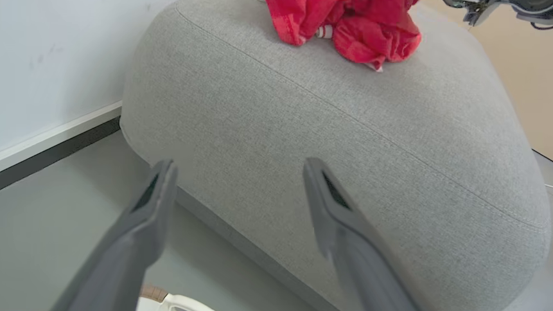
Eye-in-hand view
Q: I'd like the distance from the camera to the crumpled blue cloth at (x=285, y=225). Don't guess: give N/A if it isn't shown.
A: N/A
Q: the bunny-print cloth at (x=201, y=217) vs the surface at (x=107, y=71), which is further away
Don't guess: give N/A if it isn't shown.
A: N/A
